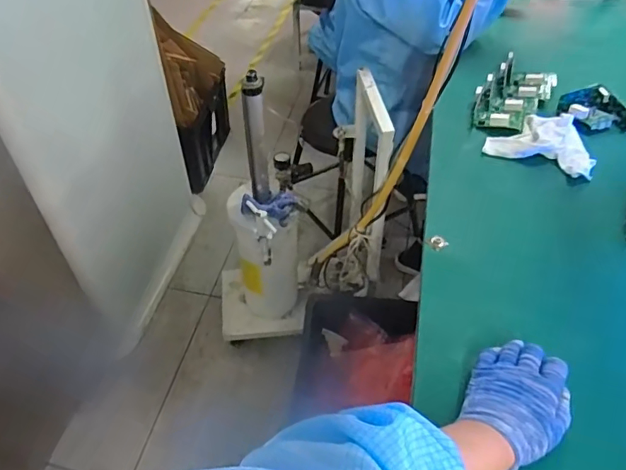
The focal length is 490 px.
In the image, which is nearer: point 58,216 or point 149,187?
point 58,216

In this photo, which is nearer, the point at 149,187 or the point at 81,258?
the point at 81,258

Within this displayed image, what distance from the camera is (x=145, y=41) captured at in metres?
1.467

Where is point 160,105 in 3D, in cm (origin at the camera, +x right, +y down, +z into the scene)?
(-51.9, -44.1, 162.5)

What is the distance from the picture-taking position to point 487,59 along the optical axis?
1.074m

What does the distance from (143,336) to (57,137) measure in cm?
65.5

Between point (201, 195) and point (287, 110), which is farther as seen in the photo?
point (287, 110)

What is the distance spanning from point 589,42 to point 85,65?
1247 mm

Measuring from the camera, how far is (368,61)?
133.4 centimetres

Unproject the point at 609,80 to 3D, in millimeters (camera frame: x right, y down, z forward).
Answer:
(580, -304, 1020)

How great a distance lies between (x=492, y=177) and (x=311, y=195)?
122.6 cm

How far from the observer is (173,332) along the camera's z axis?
156.8 cm

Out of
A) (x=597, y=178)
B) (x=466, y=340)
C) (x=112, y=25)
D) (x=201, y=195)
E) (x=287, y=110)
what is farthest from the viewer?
(x=287, y=110)

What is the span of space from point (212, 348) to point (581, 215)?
3.712 feet

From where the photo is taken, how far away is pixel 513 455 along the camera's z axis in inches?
18.29

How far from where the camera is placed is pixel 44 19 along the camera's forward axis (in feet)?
3.611

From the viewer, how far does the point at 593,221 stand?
0.760 meters

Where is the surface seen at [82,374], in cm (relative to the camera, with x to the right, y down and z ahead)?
(-68.2, 41.3, 139.7)

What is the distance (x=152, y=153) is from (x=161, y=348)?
0.659 meters

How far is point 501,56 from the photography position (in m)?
1.093

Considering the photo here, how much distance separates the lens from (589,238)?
741 mm

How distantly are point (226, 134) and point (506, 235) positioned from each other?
1808 millimetres

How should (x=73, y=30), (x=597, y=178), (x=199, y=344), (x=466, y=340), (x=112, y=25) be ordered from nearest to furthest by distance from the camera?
1. (x=466, y=340)
2. (x=597, y=178)
3. (x=73, y=30)
4. (x=112, y=25)
5. (x=199, y=344)
